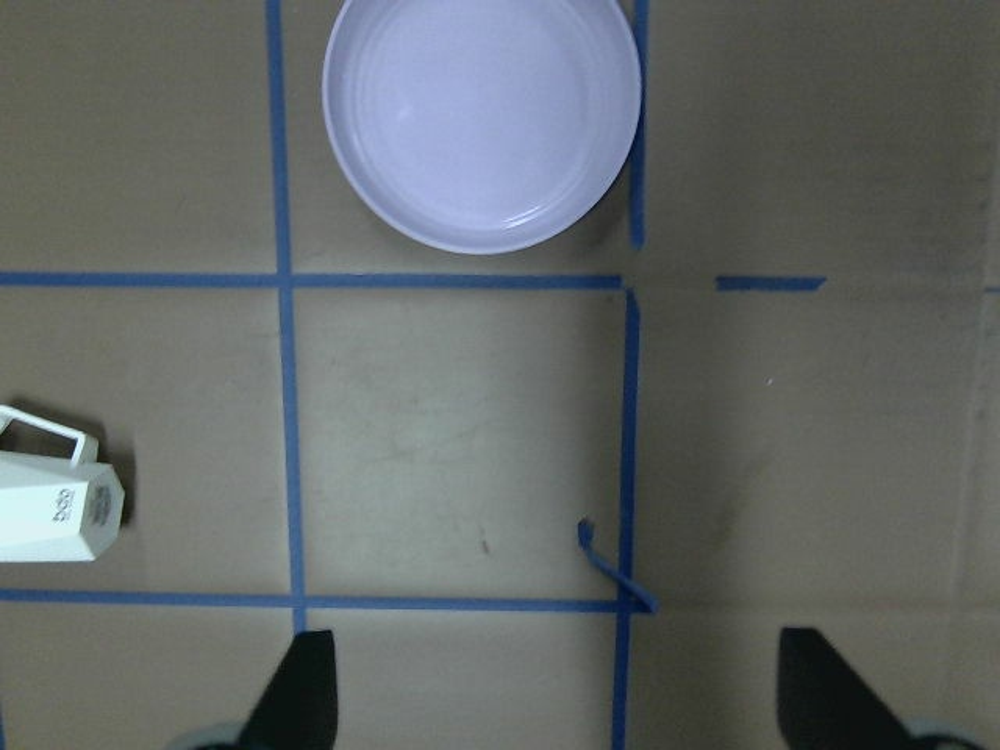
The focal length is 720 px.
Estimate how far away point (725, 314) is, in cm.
49.8
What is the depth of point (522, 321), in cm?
50.2
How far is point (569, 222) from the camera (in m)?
0.47
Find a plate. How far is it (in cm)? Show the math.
Pixel: (480, 116)
Edge pixels: (327, 127), (635, 127)
Span in pixels = 635 - 327 = 308 px
True span: about 19.7 cm
Depth = focal length * true span / span in pixels = 720 * 19.7 / 308 = 46.1 cm
